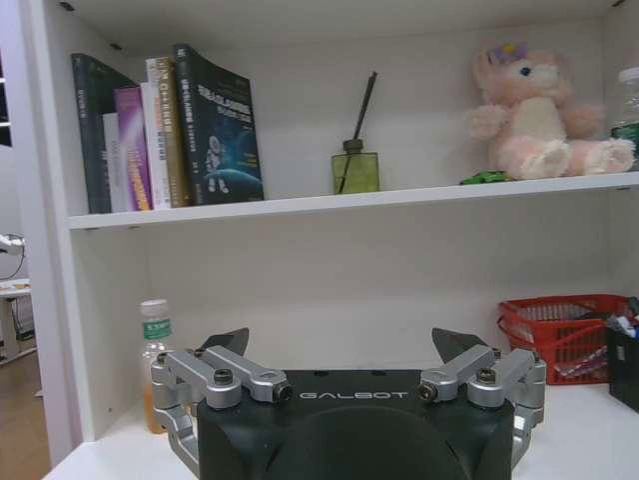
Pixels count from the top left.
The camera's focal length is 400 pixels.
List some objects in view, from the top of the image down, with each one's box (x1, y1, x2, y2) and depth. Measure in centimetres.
- pink plush toy: [470, 44, 635, 179]; 67.9 cm
- book: [174, 44, 264, 205]; 67.7 cm
- book: [71, 53, 135, 213]; 62.8 cm
- book: [147, 57, 191, 208]; 59.9 cm
- green glass diffuser bottle: [331, 72, 379, 194]; 76.4 cm
- book: [140, 82, 171, 210]; 61.9 cm
- book: [115, 87, 153, 211]; 62.6 cm
- book: [103, 113, 132, 212]; 64.5 cm
- red plastic basket: [498, 295, 628, 385]; 64.1 cm
- plastic bottle: [140, 299, 172, 434]; 61.0 cm

